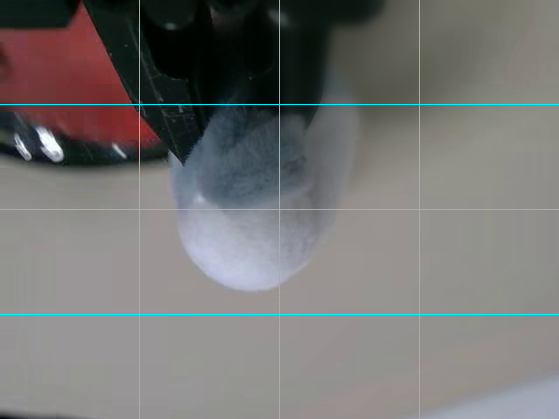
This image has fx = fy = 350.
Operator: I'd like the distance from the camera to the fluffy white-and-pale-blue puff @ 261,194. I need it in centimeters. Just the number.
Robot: 6.3
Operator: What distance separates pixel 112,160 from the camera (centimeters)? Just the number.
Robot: 17.7
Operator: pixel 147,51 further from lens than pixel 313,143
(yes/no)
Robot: No
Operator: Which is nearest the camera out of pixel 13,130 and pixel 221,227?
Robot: pixel 221,227
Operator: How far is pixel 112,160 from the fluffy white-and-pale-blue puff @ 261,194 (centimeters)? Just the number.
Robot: 14.4
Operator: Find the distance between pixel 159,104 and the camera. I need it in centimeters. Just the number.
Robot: 6.4
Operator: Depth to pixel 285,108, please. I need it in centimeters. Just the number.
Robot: 6.4
